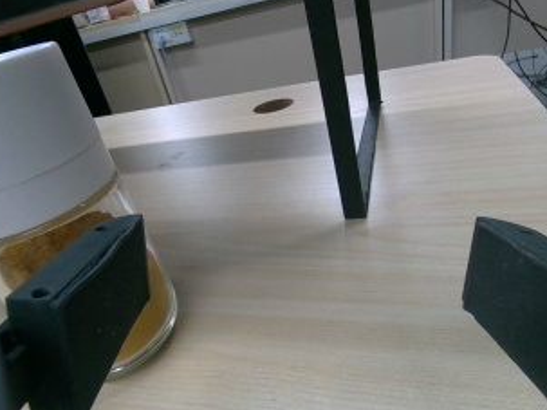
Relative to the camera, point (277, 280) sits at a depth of 0.13 m.
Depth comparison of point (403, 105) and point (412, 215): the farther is point (403, 105).
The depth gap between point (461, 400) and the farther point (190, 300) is 0.05 m.
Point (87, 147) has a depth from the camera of 0.09 m.
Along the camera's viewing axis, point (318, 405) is 0.09 m out.
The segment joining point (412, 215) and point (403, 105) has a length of 0.14 m.
